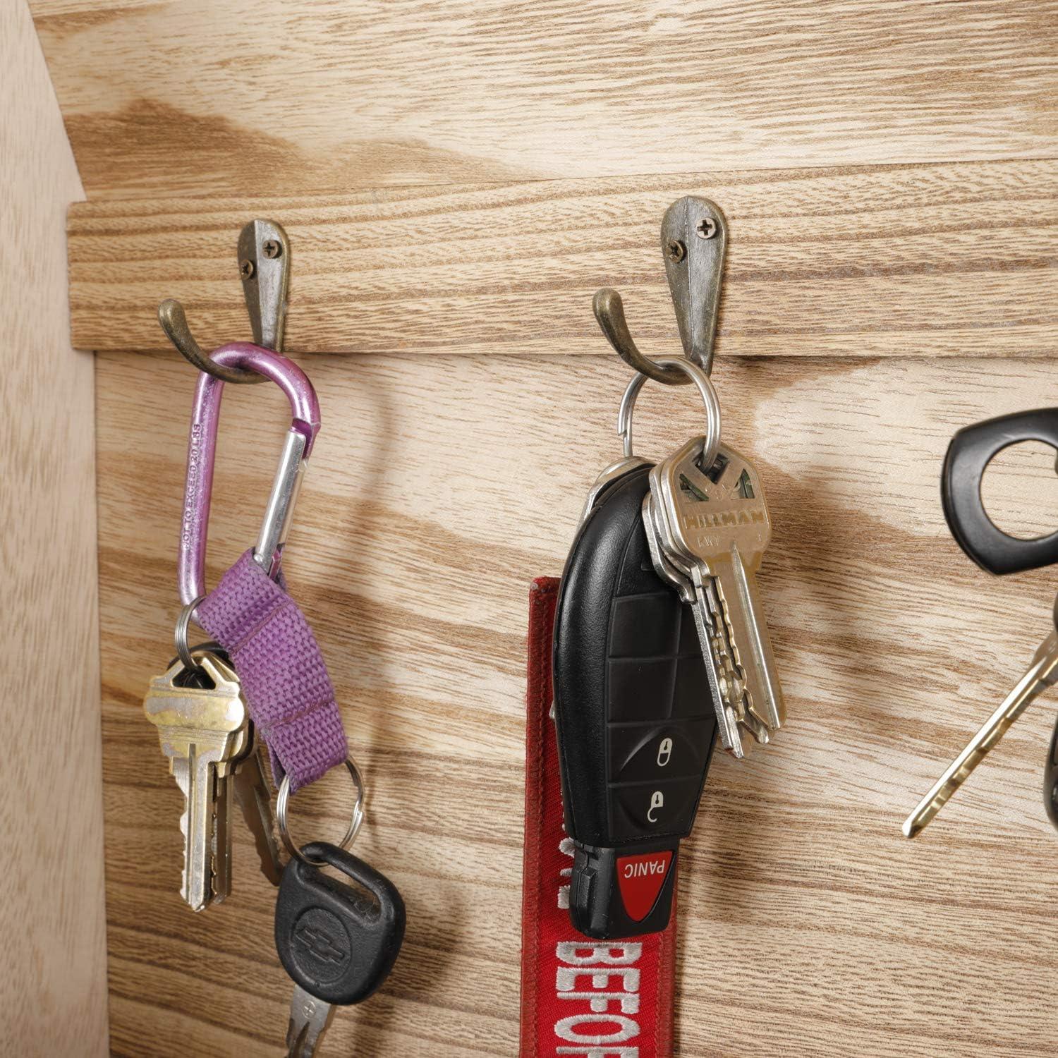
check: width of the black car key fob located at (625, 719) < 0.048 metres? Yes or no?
yes
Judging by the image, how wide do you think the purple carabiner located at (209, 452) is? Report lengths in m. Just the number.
0.026
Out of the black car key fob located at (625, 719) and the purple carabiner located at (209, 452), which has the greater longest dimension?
black car key fob
